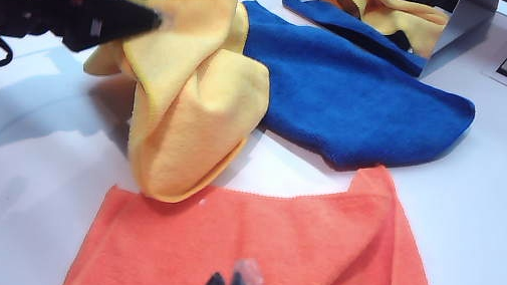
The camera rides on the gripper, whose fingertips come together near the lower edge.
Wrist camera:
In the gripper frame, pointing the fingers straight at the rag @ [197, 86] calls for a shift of 0.052 m to the left and 0.086 m down.
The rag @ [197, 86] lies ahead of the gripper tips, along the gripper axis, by 0.234 m.
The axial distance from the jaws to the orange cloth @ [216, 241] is 0.157 m.
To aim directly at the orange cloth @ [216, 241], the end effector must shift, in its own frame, down.
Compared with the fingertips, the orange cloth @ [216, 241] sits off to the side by 0.033 m to the left.
